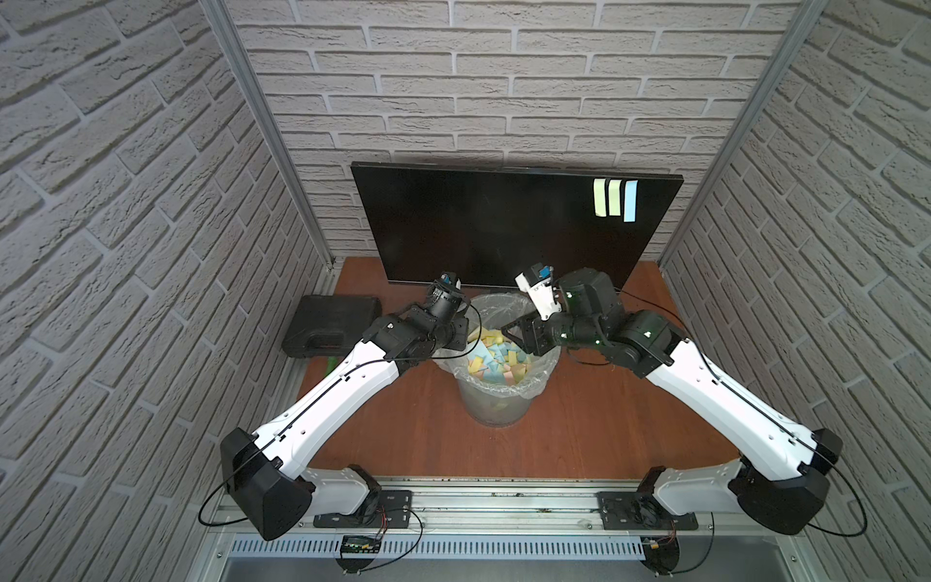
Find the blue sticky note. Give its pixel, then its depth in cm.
(631, 185), 64.7 cm
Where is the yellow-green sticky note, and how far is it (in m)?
(614, 186), 0.652 m
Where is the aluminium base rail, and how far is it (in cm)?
(613, 516), 74.7 cm
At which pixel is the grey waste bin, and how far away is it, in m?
(497, 409), 0.771 m
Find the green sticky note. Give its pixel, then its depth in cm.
(599, 184), 65.0 cm
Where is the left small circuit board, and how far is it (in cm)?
(351, 544), 73.7 cm
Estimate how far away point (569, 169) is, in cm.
99.4
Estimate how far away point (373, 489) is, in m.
0.65
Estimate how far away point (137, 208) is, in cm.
55.2
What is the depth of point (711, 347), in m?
1.02
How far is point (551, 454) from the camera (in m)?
0.83
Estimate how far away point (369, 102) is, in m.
0.86
